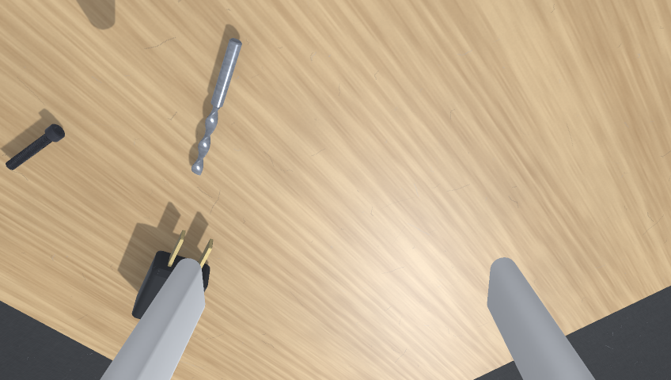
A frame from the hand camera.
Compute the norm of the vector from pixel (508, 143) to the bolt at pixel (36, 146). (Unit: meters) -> Approx. 0.189m
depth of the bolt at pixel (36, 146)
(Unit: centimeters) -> Approx. 19.7cm
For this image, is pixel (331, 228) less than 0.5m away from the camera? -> Yes
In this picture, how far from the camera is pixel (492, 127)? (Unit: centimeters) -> Approx. 21.7cm
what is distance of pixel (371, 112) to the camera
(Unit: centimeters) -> Approx. 20.7cm
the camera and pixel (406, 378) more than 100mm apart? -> Yes
